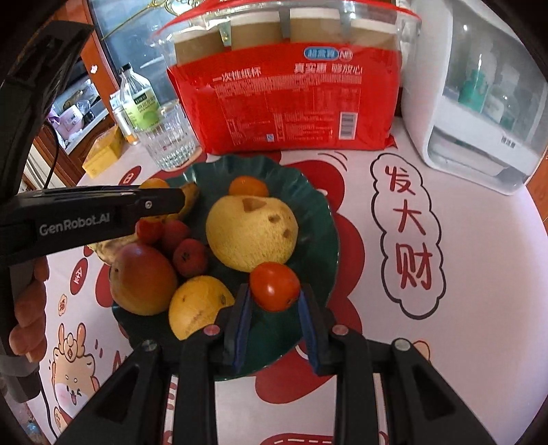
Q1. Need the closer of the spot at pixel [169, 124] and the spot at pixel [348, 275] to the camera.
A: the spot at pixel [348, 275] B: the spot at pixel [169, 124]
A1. A

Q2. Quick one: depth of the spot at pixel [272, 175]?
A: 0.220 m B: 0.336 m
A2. A

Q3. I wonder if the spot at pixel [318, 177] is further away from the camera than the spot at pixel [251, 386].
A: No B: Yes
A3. B

